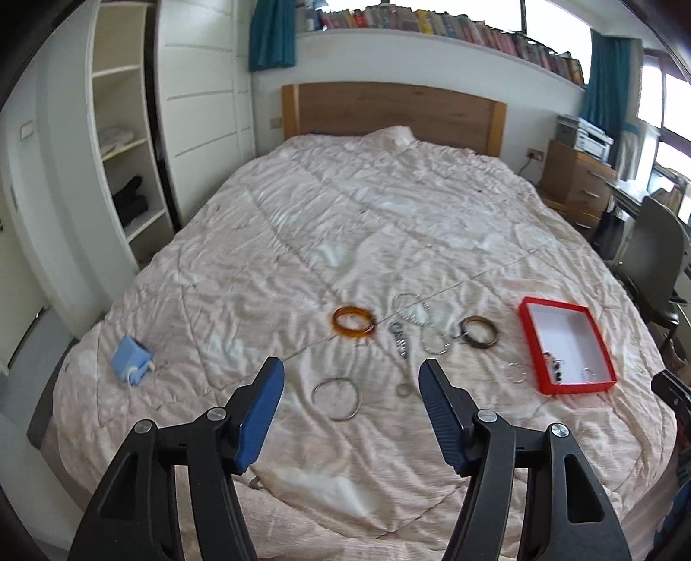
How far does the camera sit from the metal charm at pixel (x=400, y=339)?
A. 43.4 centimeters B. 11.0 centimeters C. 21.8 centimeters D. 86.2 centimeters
A

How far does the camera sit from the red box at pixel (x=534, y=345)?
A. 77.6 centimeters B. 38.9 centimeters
B

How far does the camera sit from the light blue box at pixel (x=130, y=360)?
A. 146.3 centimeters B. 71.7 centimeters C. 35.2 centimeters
C

